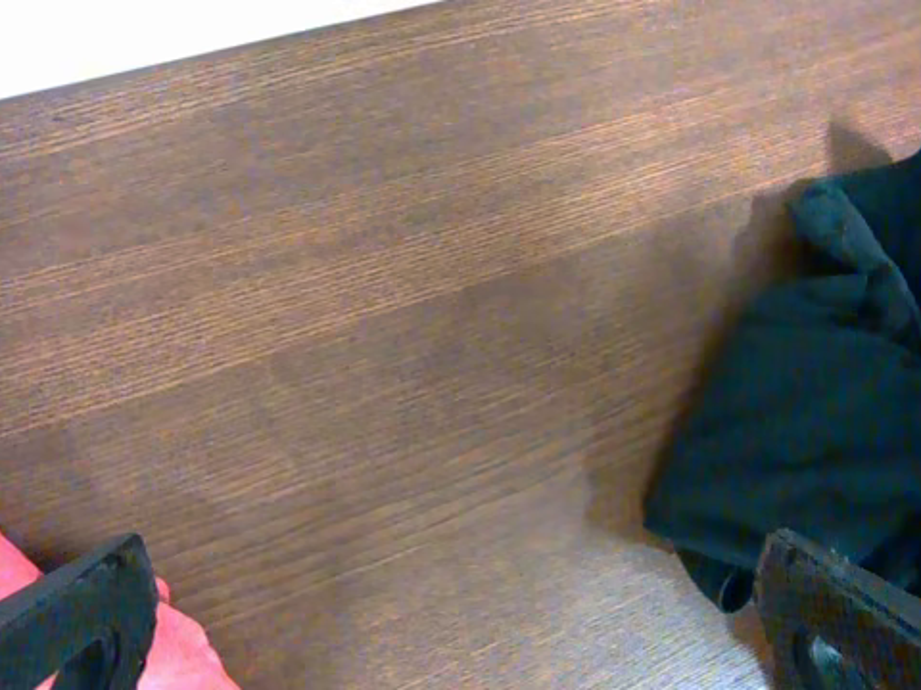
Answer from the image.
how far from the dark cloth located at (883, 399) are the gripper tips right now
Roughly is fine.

10 in

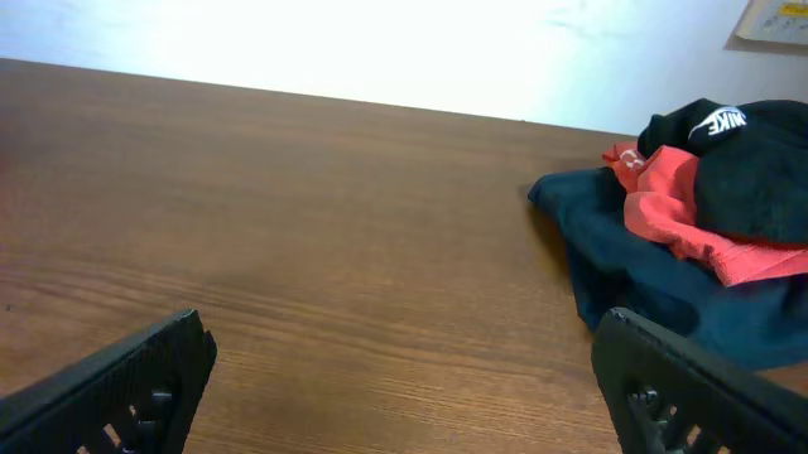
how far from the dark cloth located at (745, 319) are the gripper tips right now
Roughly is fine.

11 in

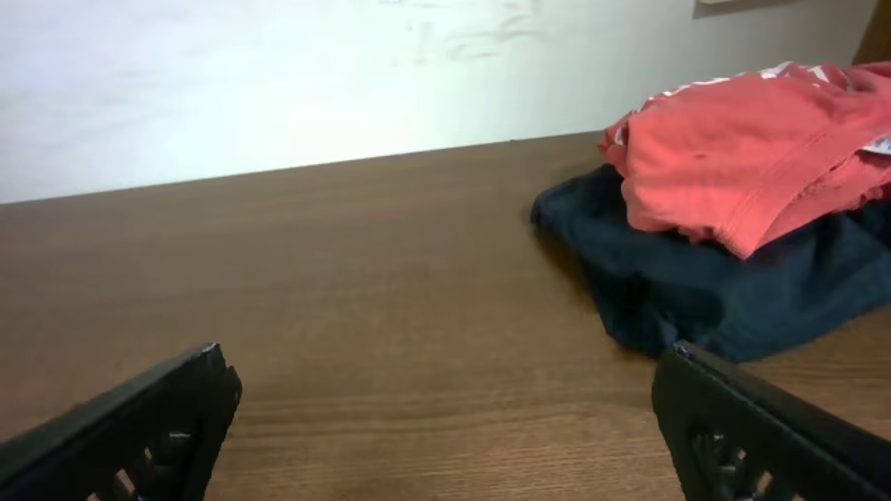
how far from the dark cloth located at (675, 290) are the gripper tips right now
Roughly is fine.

9 in

